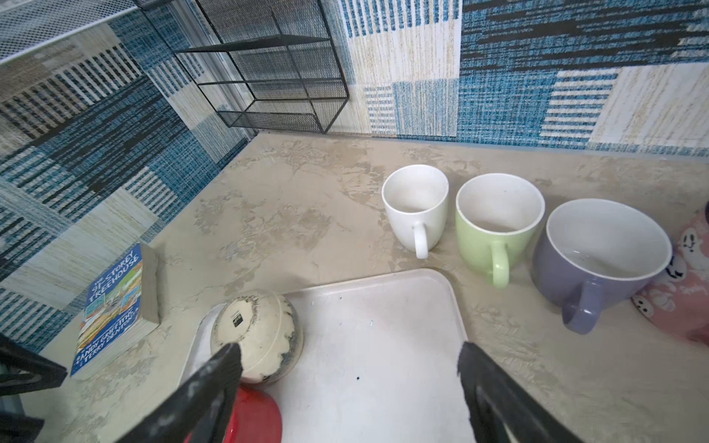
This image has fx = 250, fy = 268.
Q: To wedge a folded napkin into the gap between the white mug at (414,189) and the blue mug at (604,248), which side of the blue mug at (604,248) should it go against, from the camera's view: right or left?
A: Left.
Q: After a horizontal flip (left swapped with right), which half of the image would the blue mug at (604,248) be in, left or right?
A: Left.
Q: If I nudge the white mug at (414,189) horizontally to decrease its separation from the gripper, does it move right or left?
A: Left.
